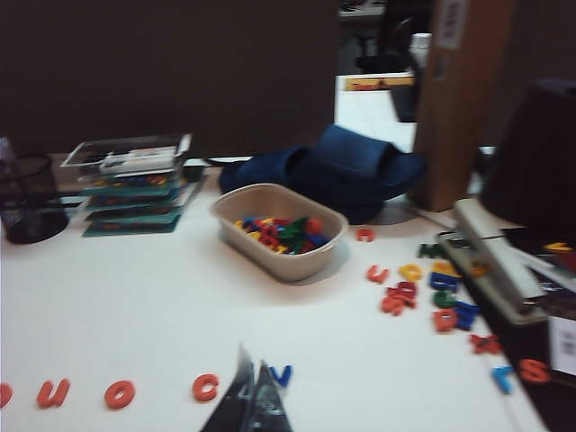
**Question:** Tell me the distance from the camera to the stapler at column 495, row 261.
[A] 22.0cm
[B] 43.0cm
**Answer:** [B] 43.0cm

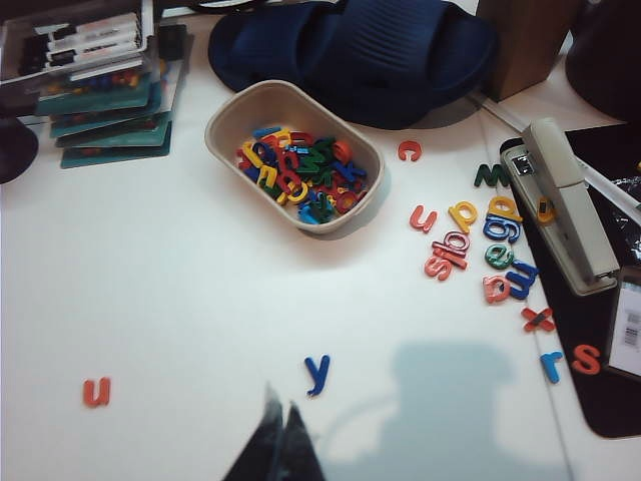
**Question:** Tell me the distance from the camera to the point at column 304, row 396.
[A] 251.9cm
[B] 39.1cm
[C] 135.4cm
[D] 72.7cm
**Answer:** [B] 39.1cm

